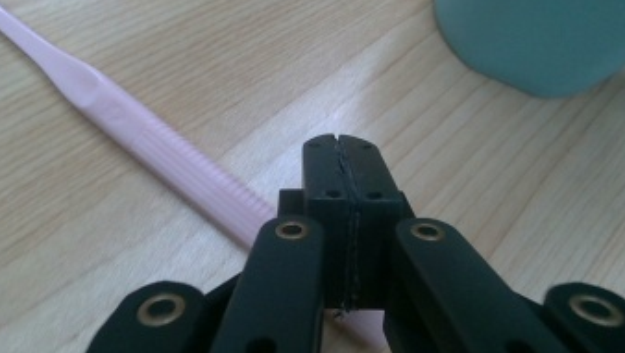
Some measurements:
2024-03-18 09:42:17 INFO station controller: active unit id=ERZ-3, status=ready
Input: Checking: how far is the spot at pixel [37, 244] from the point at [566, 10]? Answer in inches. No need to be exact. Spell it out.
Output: Six inches
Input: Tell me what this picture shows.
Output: It shows a closed black gripper over a wood-grain surface, with a long pink handle-like item and part of a teal object nearby.
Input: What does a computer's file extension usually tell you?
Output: The type of file
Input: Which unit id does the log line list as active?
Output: The active unit id is ERZ-3.
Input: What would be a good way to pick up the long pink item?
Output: Open the jaws, line them up across its ridged section, and close them gently.
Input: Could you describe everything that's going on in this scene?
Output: A black gripper with its jaws closed is in the foreground, above a surface with a light wood grain. A long pale pink item that looks like a toothbrush handle lies diagonally on the surface and passes behind the gripper. Part of a smooth teal object, possibly a cup, shows in the upper right corner.
